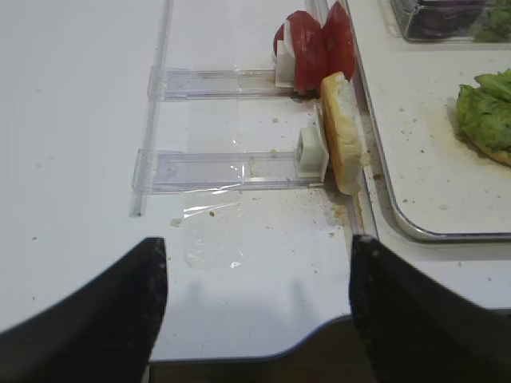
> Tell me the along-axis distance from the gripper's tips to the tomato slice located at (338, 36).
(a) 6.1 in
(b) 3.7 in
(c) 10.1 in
(c)
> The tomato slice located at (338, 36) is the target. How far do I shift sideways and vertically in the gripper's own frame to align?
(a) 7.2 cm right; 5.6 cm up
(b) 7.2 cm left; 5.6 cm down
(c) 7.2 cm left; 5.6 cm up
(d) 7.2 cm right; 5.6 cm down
(a)
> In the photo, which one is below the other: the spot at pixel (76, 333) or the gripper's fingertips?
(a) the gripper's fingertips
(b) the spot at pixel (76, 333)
(b)
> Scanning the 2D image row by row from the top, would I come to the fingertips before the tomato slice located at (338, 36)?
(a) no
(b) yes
(a)
